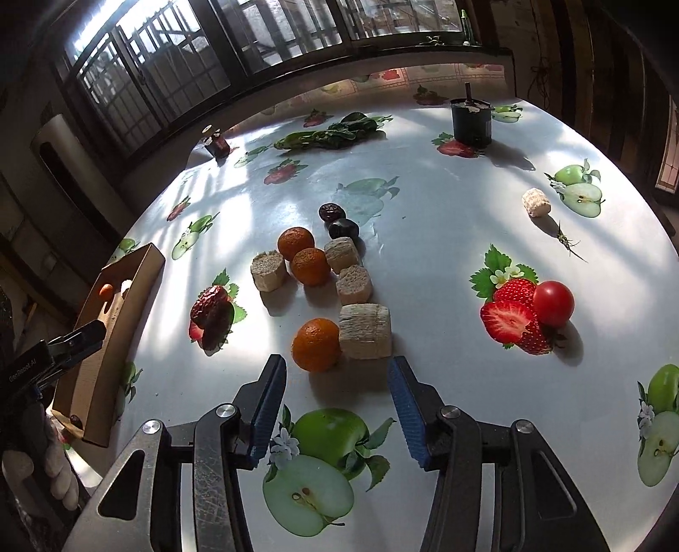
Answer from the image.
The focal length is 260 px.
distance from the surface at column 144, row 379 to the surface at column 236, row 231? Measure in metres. The distance separating the surface at column 144, row 379 and the surface at column 236, row 231 is roughly 0.211 m.
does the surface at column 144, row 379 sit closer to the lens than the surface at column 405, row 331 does no
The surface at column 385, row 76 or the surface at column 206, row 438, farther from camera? Between the surface at column 385, row 76 and the surface at column 206, row 438, the object deeper in the scene is the surface at column 385, row 76.
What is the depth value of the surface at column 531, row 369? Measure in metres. From the lens, the surface at column 531, row 369 is about 0.123 m away.
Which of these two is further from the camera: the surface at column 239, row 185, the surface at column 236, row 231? Given the surface at column 239, row 185 and the surface at column 236, row 231, the farther one from the lens is the surface at column 239, row 185.
